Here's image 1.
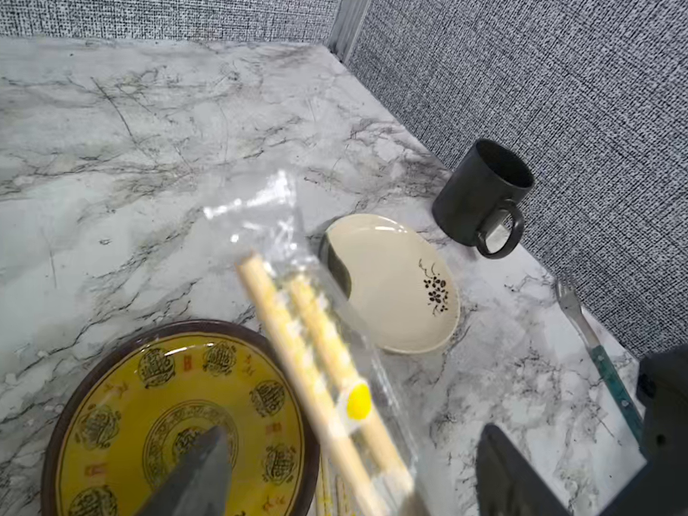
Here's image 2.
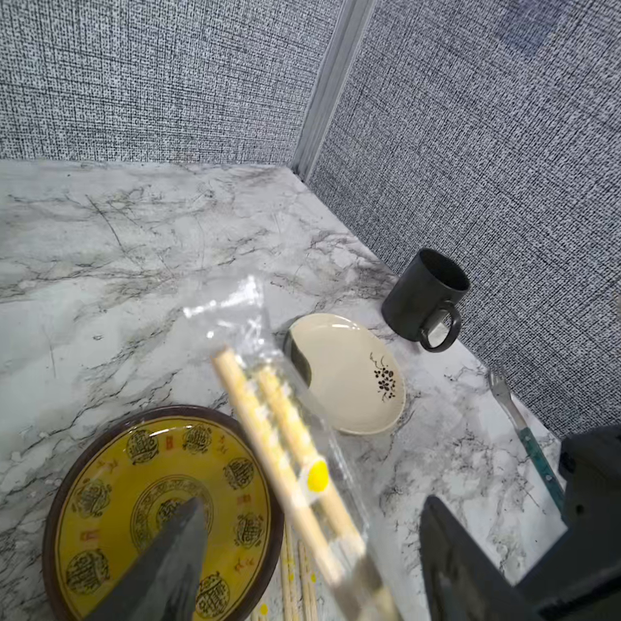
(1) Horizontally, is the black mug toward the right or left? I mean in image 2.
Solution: right
